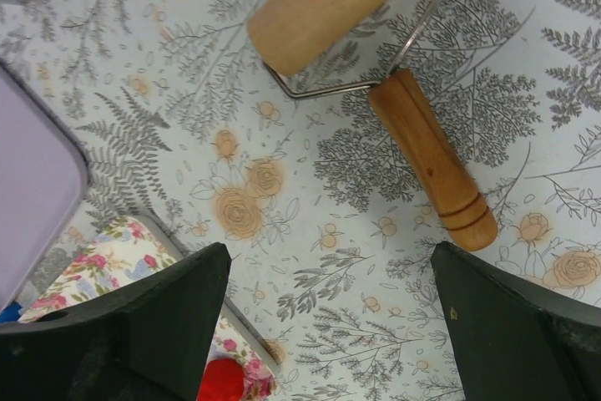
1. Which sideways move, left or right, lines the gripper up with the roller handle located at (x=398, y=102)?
right
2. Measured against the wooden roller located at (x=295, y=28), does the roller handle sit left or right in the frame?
right
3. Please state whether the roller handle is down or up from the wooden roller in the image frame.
down
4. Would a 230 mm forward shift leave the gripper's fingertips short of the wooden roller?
No
